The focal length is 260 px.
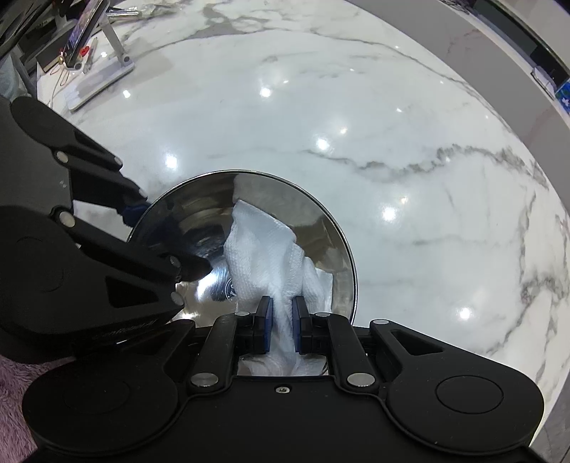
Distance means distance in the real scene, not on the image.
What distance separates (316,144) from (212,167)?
2.51 inches

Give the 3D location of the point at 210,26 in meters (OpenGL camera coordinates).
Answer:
(-0.071, 0.206, -0.190)

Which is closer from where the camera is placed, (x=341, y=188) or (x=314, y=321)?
(x=314, y=321)

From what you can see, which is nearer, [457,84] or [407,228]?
[407,228]

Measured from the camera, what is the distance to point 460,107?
0.184m

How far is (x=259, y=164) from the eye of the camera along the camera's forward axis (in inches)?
5.81

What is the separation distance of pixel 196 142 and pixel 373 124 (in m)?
0.118

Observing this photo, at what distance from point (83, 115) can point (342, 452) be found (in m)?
0.250

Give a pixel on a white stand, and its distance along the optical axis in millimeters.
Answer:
(96, 67), 170 millimeters

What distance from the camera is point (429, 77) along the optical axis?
191 millimetres

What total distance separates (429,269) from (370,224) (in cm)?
4.5

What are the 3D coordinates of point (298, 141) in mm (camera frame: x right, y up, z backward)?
(9, 59, -154)

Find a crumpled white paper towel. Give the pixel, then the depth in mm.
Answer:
(265,249), 142 mm

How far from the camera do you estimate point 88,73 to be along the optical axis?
16.8 centimetres

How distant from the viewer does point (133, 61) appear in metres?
0.172

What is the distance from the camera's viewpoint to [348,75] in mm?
177

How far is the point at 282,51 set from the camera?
0.181m

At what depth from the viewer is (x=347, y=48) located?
19.0 cm

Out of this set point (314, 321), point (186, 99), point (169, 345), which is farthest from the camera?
point (186, 99)

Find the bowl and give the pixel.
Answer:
[320,221]
